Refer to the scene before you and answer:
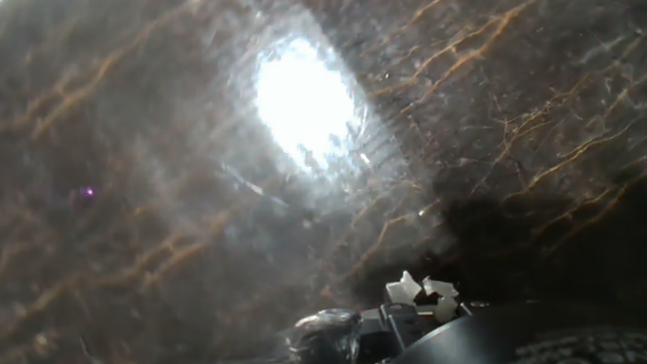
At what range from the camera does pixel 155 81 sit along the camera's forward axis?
1.294 ft

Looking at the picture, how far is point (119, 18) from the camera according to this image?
39.4cm

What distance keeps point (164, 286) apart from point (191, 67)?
0.169 meters

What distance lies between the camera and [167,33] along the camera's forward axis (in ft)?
1.285

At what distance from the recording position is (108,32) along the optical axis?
39.5 centimetres

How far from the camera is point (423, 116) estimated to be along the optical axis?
1.245ft

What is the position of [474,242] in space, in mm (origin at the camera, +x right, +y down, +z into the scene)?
(111, 45, 382)

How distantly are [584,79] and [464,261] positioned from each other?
15.7cm

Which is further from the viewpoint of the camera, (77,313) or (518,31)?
(77,313)

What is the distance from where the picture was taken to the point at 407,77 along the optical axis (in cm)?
37.9

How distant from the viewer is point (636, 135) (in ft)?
1.208

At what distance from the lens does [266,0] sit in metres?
0.384

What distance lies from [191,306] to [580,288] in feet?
0.956

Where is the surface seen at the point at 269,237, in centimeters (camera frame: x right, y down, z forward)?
(-4.1, 4.3, 39.4)

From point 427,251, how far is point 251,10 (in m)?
0.222

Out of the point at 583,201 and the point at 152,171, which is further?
the point at 152,171

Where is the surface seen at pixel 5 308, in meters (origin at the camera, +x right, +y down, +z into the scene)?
(-0.252, 0.100, 0.414)

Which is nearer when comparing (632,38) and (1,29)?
(632,38)

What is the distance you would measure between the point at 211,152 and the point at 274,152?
4.8 centimetres

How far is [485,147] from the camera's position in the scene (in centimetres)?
37.7

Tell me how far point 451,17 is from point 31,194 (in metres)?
0.346
